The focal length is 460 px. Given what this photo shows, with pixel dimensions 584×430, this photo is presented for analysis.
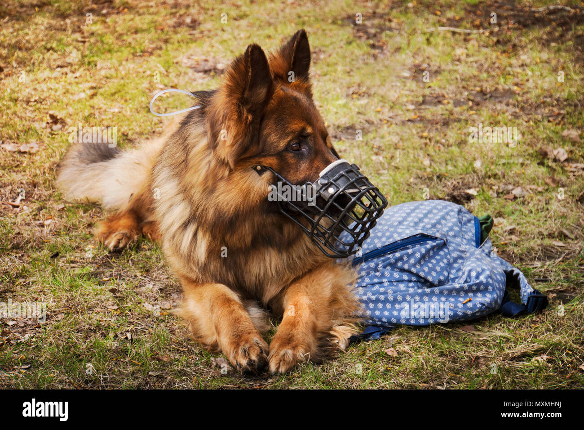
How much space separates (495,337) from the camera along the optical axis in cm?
331

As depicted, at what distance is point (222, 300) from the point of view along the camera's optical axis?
326cm

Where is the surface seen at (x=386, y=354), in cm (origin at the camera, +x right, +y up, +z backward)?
(65, -97, -320)

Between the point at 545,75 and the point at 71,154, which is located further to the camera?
the point at 545,75

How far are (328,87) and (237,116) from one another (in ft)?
16.3

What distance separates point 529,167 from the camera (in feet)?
19.0

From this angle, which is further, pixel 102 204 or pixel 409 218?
pixel 102 204

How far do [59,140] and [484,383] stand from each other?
5.43 meters

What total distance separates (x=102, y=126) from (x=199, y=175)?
372 centimetres

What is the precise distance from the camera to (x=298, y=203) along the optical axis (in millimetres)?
2986

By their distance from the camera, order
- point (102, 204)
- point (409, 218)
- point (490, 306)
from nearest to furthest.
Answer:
point (490, 306)
point (409, 218)
point (102, 204)

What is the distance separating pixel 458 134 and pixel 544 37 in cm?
425

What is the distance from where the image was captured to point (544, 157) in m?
6.03

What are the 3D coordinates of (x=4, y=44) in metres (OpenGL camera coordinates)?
(-4.49, 2.66, -7.19)

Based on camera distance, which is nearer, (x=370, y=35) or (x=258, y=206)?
(x=258, y=206)

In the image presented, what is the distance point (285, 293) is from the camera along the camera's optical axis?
3496 millimetres

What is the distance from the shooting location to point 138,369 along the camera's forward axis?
2965mm

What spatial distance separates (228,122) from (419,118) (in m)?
4.76

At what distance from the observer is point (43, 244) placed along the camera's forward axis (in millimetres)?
4270

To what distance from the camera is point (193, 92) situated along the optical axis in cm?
349

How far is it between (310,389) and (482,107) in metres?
5.90

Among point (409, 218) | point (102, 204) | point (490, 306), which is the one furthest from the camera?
point (102, 204)

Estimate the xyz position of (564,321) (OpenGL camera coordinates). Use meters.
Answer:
(2.03, -0.79, -3.41)
